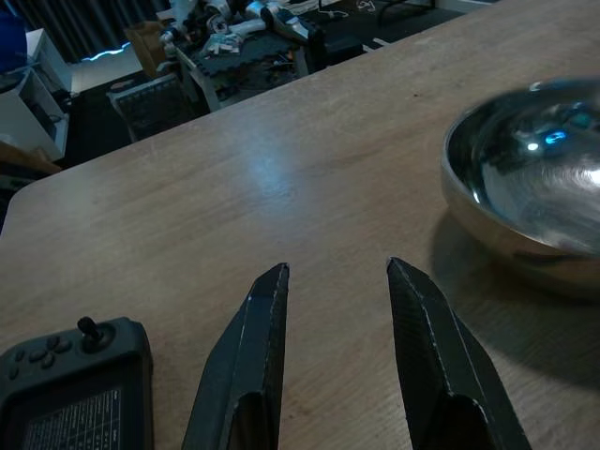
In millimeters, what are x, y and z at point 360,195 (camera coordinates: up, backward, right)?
(22, -291, 43)

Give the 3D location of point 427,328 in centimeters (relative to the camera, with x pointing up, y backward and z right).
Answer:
(-2.1, -7.6, 2.5)

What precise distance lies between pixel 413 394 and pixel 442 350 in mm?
13

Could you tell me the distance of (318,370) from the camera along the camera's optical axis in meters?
0.191

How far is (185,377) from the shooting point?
20.9 cm

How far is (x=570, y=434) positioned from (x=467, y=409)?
128 millimetres

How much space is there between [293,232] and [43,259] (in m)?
0.223

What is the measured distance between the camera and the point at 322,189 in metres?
0.308

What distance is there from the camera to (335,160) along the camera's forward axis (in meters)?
0.336

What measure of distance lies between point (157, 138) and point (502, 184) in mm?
381

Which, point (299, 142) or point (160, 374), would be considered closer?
point (160, 374)

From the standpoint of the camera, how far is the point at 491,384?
0.217 feet

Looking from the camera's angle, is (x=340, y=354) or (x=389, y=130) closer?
(x=340, y=354)

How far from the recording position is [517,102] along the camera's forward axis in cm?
24.0

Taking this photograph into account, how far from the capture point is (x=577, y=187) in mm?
232

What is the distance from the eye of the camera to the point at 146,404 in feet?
0.635

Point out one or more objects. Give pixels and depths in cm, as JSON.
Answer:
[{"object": "black game controller", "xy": [69, 393], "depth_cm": 20.3}]

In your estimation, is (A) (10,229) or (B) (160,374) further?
(A) (10,229)
